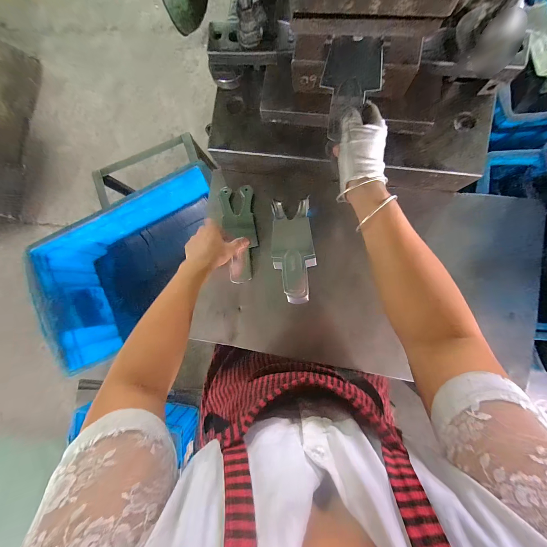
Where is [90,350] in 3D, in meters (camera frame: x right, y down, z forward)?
(-0.427, 0.181, 0.551)

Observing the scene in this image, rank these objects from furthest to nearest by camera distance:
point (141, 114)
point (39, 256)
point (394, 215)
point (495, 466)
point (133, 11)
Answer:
point (133, 11) → point (141, 114) → point (39, 256) → point (394, 215) → point (495, 466)

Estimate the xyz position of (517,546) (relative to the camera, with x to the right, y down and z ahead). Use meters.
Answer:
(0.136, 0.152, 0.132)

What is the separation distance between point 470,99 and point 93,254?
0.865m

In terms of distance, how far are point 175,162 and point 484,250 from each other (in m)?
1.438

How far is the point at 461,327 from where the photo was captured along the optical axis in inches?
9.62

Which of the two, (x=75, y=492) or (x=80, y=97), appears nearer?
(x=75, y=492)

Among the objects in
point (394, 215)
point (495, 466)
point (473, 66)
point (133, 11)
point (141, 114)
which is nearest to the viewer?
point (495, 466)

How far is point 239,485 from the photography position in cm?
18.3

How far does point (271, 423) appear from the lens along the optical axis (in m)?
0.249

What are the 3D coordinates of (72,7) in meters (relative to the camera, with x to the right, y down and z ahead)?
(-1.183, -1.562, 1.386)

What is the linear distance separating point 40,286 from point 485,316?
35.11 inches

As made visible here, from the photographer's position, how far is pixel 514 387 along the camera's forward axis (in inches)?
7.93

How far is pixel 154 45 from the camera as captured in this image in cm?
138.5

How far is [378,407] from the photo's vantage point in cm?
37.9

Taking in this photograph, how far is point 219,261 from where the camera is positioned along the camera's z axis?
395 mm

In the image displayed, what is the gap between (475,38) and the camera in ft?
1.007

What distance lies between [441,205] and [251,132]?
14.61 inches

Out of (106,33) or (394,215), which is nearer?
(394,215)

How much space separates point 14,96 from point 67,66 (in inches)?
16.03

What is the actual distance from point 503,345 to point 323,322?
0.301 metres

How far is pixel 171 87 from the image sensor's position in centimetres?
134.2
